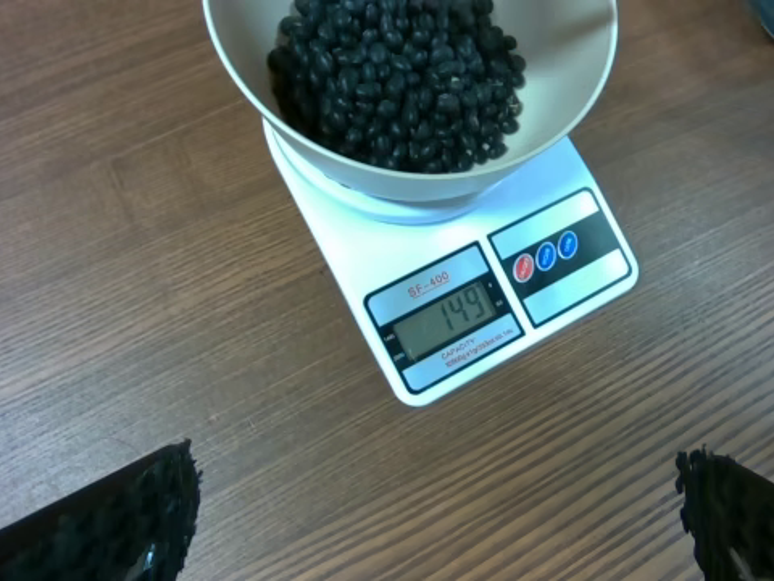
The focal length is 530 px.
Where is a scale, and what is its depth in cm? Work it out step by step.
Pixel: (471, 273)
Endpoints: (333, 271), (571, 145)
Apparent size = √((571 − 333)² + (271 − 145)²) = 269 px
Real size ≈ 14.9 cm
Distance = focal length × real size / apparent size = 530 × 14.9 / 269 = 29.4 cm
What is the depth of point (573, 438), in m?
0.28
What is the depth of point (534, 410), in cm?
28.4
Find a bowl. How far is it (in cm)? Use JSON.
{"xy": [565, 29], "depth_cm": 25.5}
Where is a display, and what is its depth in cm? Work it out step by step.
Pixel: (463, 309)
Endpoints: (402, 344), (488, 297)
Apparent size = √((488 − 402)² + (344 − 297)²) = 98 px
Real size ≈ 5.1 cm
Distance = focal length × real size / apparent size = 530 × 5.1 / 98 = 27.6 cm
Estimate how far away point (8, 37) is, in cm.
28.6
